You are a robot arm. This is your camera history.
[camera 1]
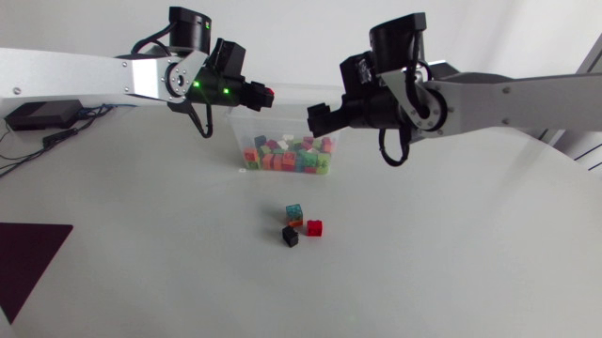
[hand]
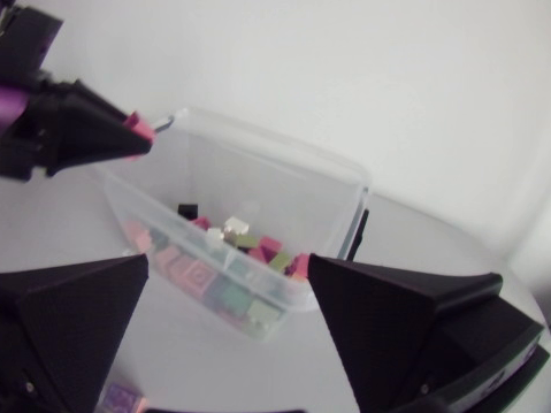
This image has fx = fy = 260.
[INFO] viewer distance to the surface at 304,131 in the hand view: 0.56 m
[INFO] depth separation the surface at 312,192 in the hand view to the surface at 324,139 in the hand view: 0.23 m
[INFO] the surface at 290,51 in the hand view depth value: 0.46 m
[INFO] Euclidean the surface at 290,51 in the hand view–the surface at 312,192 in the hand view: 0.32 m
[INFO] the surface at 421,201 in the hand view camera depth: 0.55 m
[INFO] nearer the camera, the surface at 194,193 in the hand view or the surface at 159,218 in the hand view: the surface at 159,218 in the hand view
